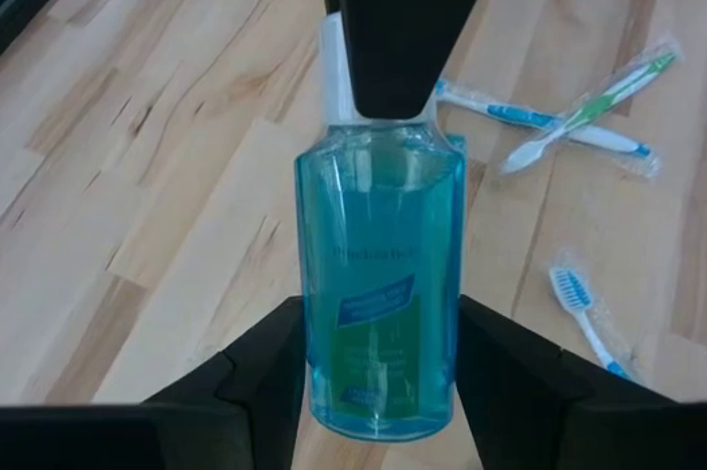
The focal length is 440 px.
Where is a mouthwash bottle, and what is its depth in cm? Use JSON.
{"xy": [382, 169], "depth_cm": 8.4}
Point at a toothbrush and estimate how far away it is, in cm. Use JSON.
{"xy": [627, 87], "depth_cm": 33.1}
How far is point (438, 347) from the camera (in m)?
0.095
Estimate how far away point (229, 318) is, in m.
0.280
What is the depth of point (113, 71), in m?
0.351
